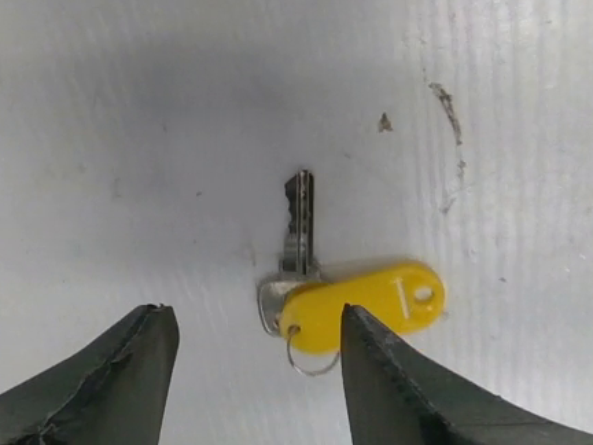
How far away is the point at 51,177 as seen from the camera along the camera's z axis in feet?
0.534

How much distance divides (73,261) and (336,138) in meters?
0.085

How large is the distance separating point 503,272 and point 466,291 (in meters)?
0.011

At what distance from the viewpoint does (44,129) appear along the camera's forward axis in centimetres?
15.7

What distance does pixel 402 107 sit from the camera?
14.7 centimetres

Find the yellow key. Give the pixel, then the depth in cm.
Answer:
(356,294), 16.3 cm

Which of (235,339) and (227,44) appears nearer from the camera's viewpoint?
(227,44)

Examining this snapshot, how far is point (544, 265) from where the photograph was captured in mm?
159

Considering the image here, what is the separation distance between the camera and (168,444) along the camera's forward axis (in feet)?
0.637

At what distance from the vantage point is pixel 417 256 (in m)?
0.161

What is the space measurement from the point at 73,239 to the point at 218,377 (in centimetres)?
6.1

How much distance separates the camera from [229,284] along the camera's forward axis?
17.0 centimetres

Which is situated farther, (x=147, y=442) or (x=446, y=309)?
(x=446, y=309)

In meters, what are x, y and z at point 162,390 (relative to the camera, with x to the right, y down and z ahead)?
(-0.033, 0.041, 0.142)

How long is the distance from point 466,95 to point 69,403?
0.364 feet

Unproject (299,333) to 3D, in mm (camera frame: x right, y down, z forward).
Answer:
(1, 31, 169)

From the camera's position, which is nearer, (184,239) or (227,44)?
(227,44)

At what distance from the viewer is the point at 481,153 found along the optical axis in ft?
0.492
